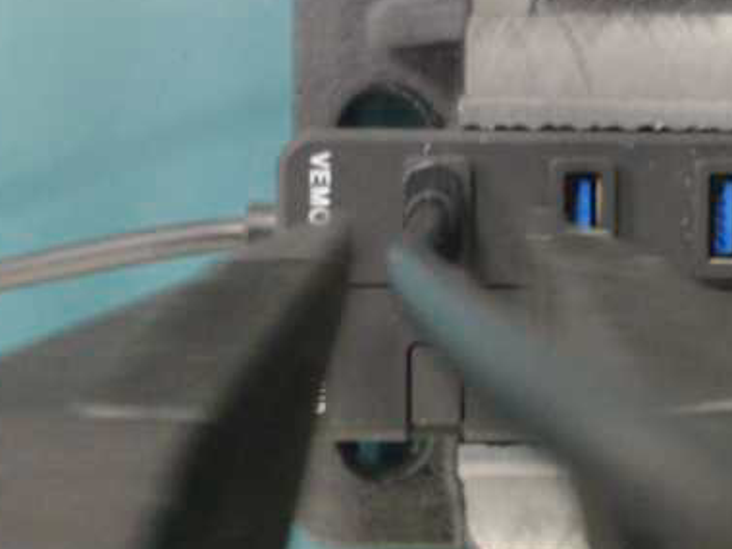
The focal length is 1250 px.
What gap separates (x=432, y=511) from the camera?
8.95 inches

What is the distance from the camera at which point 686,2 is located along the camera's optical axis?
7.06 inches

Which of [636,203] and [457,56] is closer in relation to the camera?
[636,203]

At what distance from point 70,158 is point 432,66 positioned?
7.1cm

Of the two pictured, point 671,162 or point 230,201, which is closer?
point 671,162

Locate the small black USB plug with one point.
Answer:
(436, 207)

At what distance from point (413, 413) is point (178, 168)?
8.1 cm

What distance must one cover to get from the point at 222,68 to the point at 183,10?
0.043 feet

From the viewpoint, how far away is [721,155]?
0.177 meters

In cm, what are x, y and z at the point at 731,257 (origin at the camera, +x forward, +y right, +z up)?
(17.7, 5.3, 0.2)

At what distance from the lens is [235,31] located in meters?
0.235

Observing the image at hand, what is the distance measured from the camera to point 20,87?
238 mm

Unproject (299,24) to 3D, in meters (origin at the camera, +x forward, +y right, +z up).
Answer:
(0.225, -0.012, 0.045)

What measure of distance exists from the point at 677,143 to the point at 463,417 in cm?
5.0

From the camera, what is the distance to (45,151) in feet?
0.784

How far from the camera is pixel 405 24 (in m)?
0.219

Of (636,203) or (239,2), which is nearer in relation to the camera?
(636,203)

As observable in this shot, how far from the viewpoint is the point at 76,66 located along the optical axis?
23.7 centimetres
